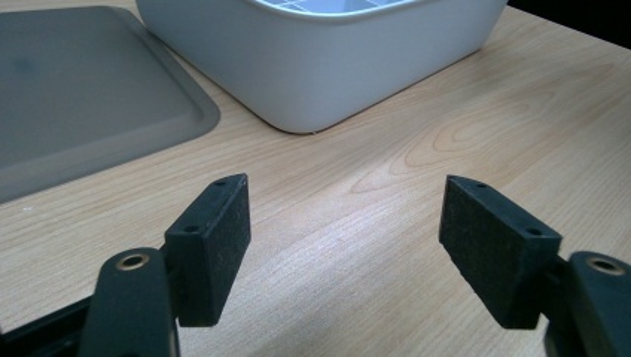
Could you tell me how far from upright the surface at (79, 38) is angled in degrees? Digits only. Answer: 89
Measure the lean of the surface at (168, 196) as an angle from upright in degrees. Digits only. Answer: 90
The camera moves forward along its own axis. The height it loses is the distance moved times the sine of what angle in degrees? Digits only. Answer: 45
